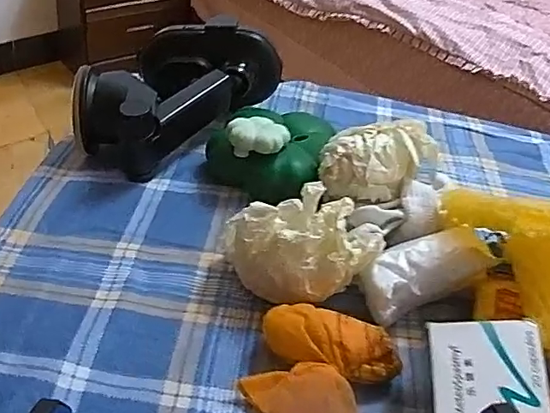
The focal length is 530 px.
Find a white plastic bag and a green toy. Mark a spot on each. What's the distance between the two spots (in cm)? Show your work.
White plastic bag: pixel (292, 252), depth ≈ 23.6 cm
Green toy: pixel (268, 178), depth ≈ 30.9 cm
Difference in the image plane ≈ 4.6 cm
Depth difference = 30.9 - 23.6 = 7.3 cm
Total distance = sqrt(difference in the image plane^2 + depth difference^2) = sqrt(4.6^2 + 7.3^2) = 8.6 cm
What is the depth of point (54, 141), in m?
1.384
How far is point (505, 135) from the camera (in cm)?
43.9
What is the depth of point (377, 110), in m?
0.441
